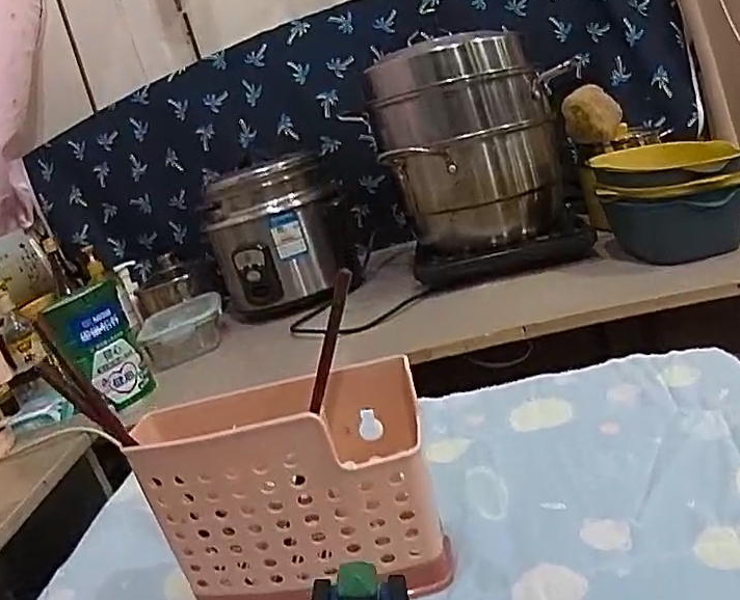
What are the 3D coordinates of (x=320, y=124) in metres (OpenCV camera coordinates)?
(-0.098, -0.363, 1.283)

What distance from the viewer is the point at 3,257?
1247 millimetres

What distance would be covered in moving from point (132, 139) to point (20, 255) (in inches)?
14.13

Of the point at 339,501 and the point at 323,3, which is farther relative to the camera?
the point at 323,3

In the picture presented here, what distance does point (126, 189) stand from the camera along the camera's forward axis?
53.93 inches

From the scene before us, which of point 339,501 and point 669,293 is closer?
point 339,501

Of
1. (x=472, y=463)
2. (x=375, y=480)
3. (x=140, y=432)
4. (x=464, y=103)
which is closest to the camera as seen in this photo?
(x=375, y=480)

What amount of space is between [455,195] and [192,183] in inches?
26.12

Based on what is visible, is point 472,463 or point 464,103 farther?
point 464,103

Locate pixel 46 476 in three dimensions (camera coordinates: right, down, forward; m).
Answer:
(-0.380, 0.191, 0.665)

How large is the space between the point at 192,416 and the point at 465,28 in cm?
103.7

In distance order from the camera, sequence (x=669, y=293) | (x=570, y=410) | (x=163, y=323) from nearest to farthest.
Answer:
(x=570, y=410), (x=669, y=293), (x=163, y=323)

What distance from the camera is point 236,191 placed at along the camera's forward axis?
106.4 cm

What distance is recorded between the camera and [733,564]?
322 millimetres

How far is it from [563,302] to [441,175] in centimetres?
26.7

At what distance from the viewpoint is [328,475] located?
1.204ft

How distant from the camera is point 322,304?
1.104 metres

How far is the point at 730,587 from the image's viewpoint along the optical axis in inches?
12.03

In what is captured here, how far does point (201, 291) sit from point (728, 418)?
1020 mm

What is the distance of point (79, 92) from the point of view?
140.1 centimetres

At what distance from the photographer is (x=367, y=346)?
0.829 metres

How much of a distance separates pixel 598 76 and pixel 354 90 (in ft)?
1.552

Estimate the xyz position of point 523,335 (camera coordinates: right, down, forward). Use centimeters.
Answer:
(18.1, 3.9, 75.1)
